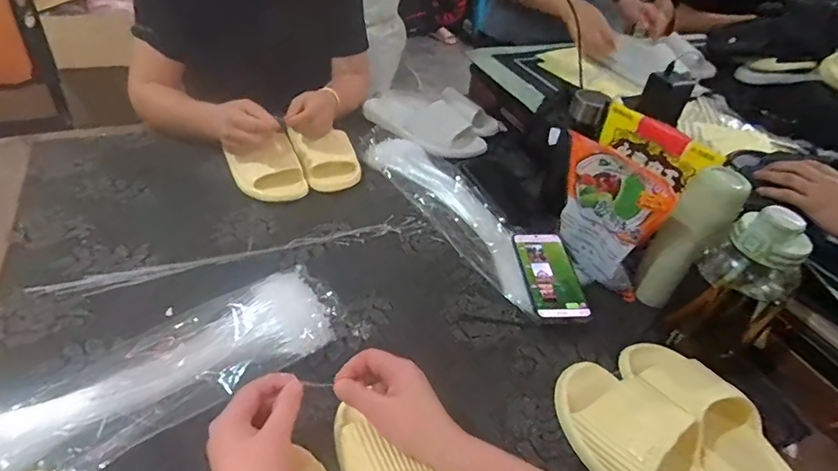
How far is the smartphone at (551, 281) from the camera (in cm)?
68.4
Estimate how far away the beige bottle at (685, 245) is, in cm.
65.1
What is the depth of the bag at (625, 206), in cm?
69.2
